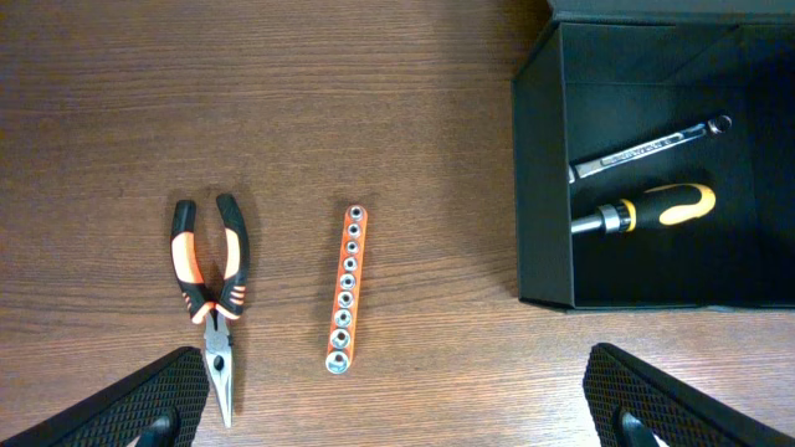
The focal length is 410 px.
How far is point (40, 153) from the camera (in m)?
0.311
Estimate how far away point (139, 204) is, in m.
0.309
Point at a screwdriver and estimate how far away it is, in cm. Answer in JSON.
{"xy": [672, 204], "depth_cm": 29.1}
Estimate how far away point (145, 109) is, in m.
0.318
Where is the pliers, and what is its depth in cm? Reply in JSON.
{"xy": [208, 309], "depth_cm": 28.6}
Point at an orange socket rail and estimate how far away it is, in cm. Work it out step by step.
Pixel: (354, 229)
Opposite edges: (337, 373), (358, 206)
Size in pixels = sqrt((358 - 337)**2 + (373 - 206)**2) = 168 px
True size ~ 12.0 cm
Distance = focal length * true size / size in pixels = 410 * 12.0 / 168 = 29.3 cm
